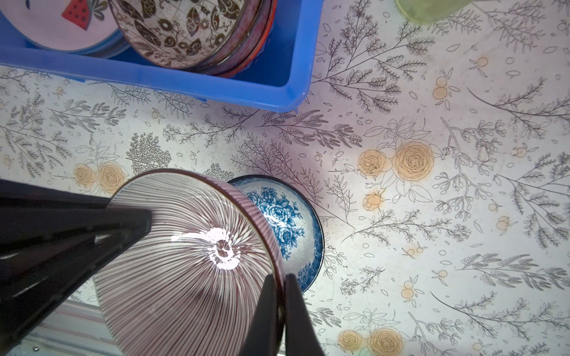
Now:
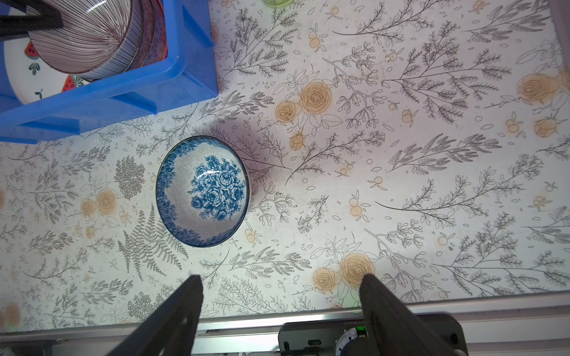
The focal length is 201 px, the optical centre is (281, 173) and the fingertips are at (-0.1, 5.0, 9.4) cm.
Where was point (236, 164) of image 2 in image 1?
[298, 208]
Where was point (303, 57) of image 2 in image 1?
[418, 105]
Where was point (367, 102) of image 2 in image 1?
[468, 191]
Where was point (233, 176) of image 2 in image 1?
[288, 216]
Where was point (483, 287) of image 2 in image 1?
out of view
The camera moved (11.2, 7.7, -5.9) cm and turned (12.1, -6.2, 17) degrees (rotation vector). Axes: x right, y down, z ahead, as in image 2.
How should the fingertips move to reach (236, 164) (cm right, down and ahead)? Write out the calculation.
In image 1: (298, 208)
Lens distortion: small
Without the rotation = (298, 208) rotated by (-12.1, 6.2, -17) degrees = (339, 244)
Parallax in x = 339 - 236 = 103 px
Pixels from centre = 339 - 281 = 58 px
Depth = (focal length * move right - pixels from centre * move ahead) / parallax = (201 * 11.2 - 58 * (-5.9)) / 103 = (2251.2 - (-342.2)) / 103 = 2593.4 / 103 = 25.2 cm
Right of the camera = (x - centre x) * depth / focal length = (236 - 281) * 25.2 / 201 = -5.6 cm
Down from the camera = (y - centre y) * depth / focal length = (164 - 173) * 25.2 / 201 = -1.1 cm
Offset = (right, down, depth) - fingertips = (-5.6, -1.1, 25.2) - (-0.1, 5.0, 9.4) = (-5.5, -6.1, 15.8) cm
Would closing now pinch that exact spot? no
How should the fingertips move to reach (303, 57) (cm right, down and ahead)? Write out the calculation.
In image 1: (418, 105)
Lens distortion: small
Without the rotation = (418, 105) rotated by (-12.1, 6.2, -17) degrees = (420, 106)
Parallax in x = 420 - 303 = 117 px
Pixels from centre = 420 - 281 = 139 px
Depth = (focal length * move right - pixels from centre * move ahead) / parallax = (201 * 11.2 - 139 * (-5.9)) / 117 = (2251.2 - (-820.1)) / 117 = 3071.3 / 117 = 26.3 cm
Right of the camera: about 2.8 cm
Down from the camera: about -14.3 cm
Offset = (right, down, depth) - fingertips = (2.8, -14.3, 26.3) - (-0.1, 5.0, 9.4) = (2.9, -19.3, 16.9) cm
Would closing now pinch that exact spot? no
